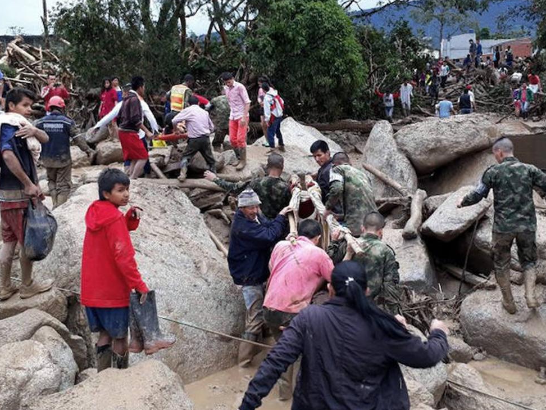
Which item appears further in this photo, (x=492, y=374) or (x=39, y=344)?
(x=492, y=374)

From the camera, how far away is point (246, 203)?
6.02 metres

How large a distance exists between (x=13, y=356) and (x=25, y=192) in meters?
1.49

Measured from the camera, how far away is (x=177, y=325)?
618cm

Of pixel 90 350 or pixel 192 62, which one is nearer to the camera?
pixel 90 350

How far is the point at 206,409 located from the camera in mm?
5566

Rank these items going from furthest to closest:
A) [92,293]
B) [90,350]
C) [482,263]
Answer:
[482,263] > [90,350] > [92,293]

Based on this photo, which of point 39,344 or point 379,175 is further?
point 379,175

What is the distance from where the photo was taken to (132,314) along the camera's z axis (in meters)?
4.81

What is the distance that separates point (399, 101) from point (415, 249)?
502 inches

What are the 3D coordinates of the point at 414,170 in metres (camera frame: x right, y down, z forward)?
(2.52, -0.62, 11.93)

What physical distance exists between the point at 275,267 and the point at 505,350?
3328 millimetres

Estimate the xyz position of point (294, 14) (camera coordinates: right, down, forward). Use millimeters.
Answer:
(524, -4733, 16604)

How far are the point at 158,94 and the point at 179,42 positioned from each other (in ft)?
6.94

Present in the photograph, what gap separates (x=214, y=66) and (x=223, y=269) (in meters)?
12.1

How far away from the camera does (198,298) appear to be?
658cm

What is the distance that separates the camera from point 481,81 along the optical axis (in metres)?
26.2

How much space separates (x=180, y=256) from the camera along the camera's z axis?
703cm

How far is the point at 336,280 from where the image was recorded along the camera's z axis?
3254 millimetres

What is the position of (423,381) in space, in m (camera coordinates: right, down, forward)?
(1.34, 1.56, 5.98)

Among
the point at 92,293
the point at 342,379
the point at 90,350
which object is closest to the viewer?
the point at 342,379

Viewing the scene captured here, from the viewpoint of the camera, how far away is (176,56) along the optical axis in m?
17.5

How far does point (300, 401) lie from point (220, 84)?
590 inches
